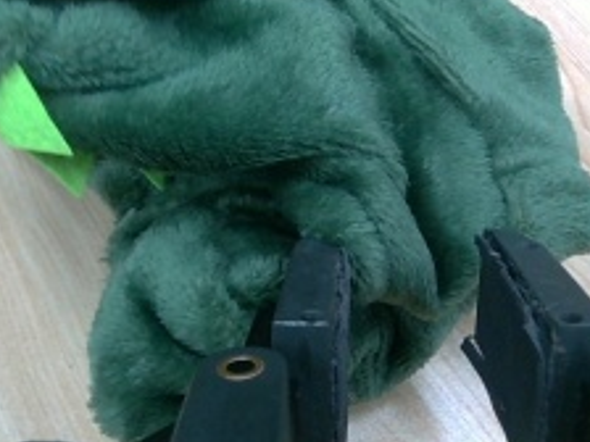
Work out how far the surface at column 272, row 388 is from the camera's viewpoint. Give it in cm. Leave out the unit.
=> 6.5
Could you estimate how far the surface at column 370, row 72 is from the camera? Give it in cm. Leave out the unit.
=> 12.3
Give me the direct distance from the surface at column 96, row 338 to the surface at column 406, row 217. Give it in cm. Leave out the unit.
=> 6.4
Say which is more distant from the camera: the surface at column 127, row 395 or the surface at column 222, row 374.
=> surface at column 127, row 395
